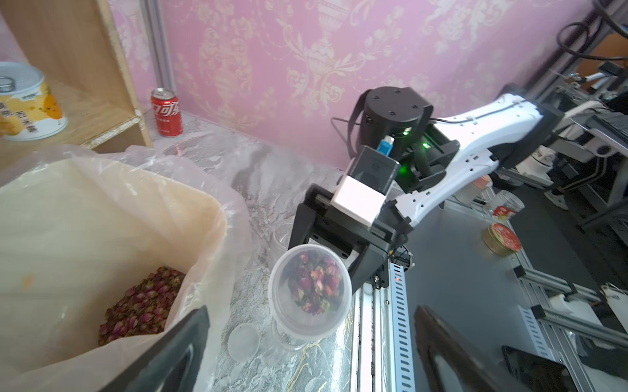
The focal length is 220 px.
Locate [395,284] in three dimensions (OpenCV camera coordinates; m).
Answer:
(0.207, 0.212, 0.544)

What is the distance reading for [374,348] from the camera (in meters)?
0.445

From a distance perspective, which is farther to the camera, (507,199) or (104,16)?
(507,199)

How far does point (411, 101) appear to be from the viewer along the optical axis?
8.99 inches

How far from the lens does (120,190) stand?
0.249 m

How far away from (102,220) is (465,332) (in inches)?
28.63

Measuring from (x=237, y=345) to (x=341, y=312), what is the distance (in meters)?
0.347

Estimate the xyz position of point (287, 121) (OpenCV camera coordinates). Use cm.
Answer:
(-8.5, -23.1, 76.7)

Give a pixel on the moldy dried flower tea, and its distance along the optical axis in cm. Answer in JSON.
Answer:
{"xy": [314, 283], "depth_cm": 15.1}

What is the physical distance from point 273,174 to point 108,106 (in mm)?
389

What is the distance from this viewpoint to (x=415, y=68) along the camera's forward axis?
586mm

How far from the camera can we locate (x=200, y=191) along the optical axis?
253 mm

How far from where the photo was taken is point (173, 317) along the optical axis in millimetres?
175

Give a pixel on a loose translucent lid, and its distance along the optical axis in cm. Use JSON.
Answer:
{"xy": [243, 340], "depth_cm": 39.7}

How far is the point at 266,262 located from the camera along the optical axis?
1.635 ft

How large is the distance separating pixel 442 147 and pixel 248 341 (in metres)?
0.436

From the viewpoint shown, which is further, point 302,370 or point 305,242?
point 302,370

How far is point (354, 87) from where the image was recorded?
64.9 cm

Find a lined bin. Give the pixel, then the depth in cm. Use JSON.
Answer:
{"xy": [101, 220], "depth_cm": 29.3}

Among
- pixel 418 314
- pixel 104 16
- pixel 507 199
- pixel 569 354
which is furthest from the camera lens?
pixel 507 199
